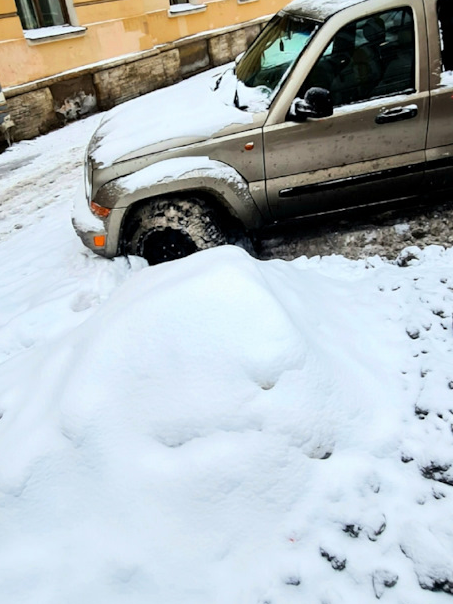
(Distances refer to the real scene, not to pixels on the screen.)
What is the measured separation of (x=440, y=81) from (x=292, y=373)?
7.55 feet

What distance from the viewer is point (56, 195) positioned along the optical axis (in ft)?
17.5

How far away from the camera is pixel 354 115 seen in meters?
3.18

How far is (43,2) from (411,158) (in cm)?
688

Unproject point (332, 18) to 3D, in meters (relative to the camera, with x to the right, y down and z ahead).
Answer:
(0.67, -1.81, 3.07)

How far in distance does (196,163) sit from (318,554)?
224cm

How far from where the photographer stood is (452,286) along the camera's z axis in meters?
3.07

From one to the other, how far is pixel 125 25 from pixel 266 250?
6.78 m

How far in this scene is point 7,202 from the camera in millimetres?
5353

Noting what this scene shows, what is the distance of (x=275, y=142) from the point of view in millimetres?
3205

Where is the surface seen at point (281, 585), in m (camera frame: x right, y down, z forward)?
(0.17, 0.87, 1.75)

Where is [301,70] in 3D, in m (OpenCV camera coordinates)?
(0.48, -1.49, 3.12)

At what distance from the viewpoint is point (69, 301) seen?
3359mm

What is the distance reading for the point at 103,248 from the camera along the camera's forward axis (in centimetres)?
343

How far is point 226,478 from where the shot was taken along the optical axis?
188cm

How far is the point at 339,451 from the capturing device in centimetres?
206
